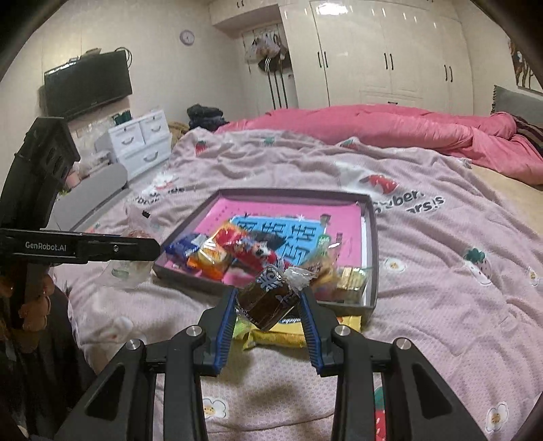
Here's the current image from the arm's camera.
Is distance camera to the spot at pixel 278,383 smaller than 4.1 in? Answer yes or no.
No.

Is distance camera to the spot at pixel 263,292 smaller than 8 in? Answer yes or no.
Yes.

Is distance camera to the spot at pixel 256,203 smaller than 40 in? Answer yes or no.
Yes.

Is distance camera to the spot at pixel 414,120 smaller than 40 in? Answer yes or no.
Yes.

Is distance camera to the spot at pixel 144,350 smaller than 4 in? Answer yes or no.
Yes.

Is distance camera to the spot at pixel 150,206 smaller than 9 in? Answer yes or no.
No.

